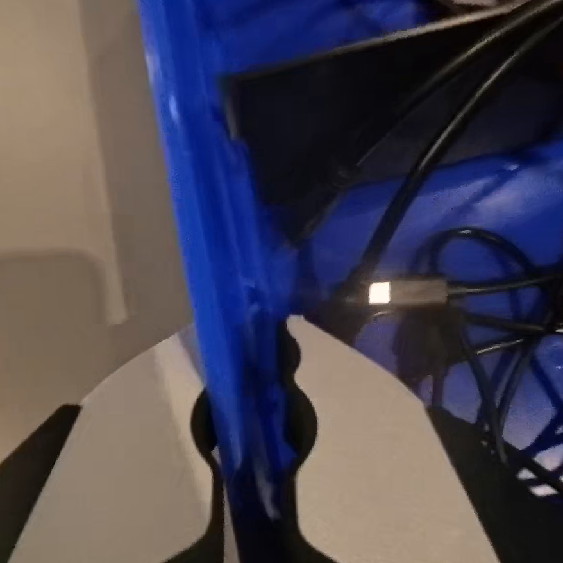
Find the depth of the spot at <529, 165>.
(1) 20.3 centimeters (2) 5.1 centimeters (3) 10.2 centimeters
1
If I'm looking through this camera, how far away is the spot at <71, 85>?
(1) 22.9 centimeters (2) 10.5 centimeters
1
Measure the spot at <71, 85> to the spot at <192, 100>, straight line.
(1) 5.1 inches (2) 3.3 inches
1
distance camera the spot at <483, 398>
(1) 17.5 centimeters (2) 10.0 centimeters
1
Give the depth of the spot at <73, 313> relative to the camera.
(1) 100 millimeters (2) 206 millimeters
2
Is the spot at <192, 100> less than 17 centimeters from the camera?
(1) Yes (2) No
1
